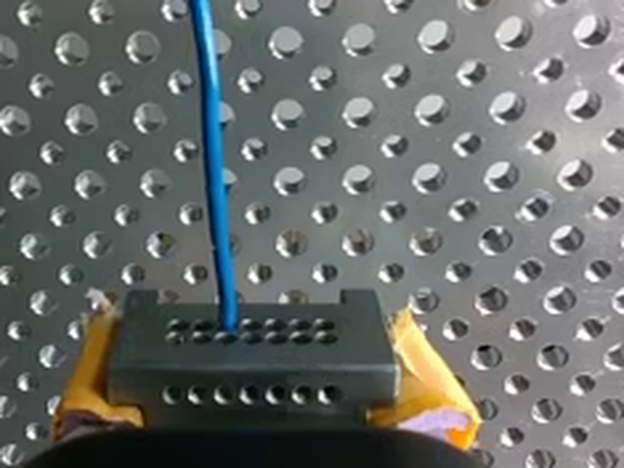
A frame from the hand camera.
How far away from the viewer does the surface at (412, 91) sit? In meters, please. I'd estimate 0.224 meters.
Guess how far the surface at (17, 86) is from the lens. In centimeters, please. Close to 22.3 centimeters.
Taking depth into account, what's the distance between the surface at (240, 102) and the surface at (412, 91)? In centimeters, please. Just about 4.8 centimeters.
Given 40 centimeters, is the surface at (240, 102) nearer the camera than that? Yep
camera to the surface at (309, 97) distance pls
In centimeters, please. Depth: 22.5 centimeters.
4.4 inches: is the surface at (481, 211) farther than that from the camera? Yep
